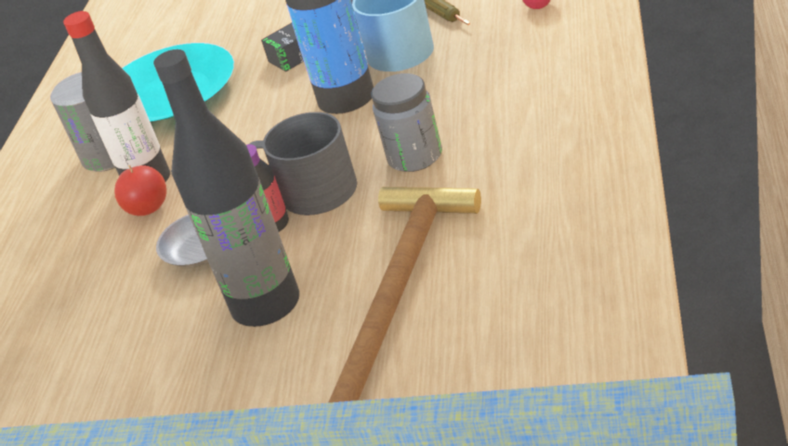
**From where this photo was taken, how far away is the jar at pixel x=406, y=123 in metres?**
About 1.29 metres.

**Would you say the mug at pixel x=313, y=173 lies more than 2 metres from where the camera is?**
No.

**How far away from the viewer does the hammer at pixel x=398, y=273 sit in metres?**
About 1.17 metres.

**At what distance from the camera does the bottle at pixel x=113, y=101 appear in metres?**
About 1.34 metres.

